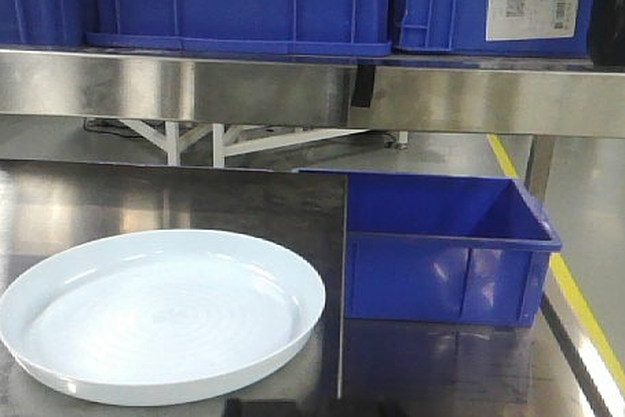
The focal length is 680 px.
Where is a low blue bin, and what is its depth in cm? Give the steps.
Position in the image: (262, 3)
Edges: (99, 4), (387, 4)
Apparent size = 387 - 99 = 288 px
True size ≈ 32.0 cm
Depth = focal length · true size / apparent size = 680 · 32.0 / 288 = 75.6 cm
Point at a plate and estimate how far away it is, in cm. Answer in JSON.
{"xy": [152, 318], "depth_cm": 40.0}
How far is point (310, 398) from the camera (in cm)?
34.0
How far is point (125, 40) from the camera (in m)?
0.76
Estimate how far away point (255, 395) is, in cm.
34.0
